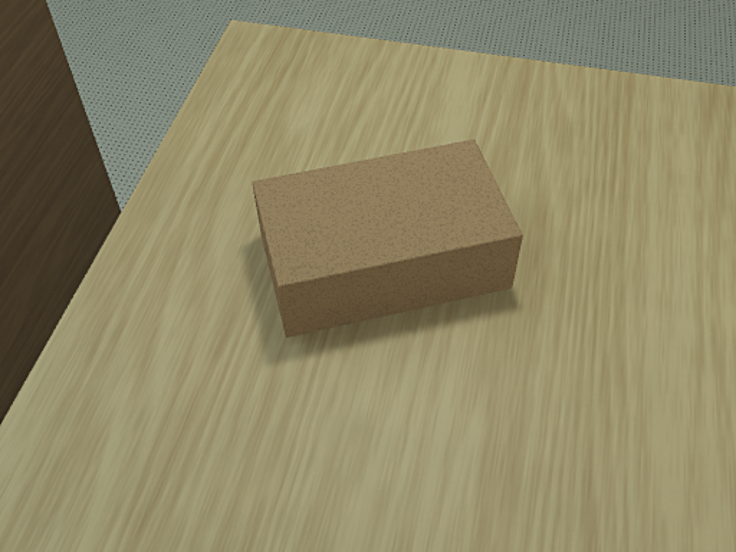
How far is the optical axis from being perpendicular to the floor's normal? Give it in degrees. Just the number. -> 51
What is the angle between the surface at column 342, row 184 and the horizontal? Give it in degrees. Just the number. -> 0
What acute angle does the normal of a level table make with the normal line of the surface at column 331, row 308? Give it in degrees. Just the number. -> 90
